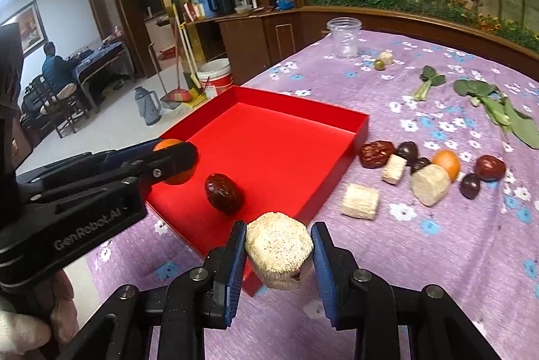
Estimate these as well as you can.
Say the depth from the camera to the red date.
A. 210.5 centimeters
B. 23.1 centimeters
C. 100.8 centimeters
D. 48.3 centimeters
B.
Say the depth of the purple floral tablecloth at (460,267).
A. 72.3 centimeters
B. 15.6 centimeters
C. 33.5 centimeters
B.
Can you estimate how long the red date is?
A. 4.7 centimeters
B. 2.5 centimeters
A.
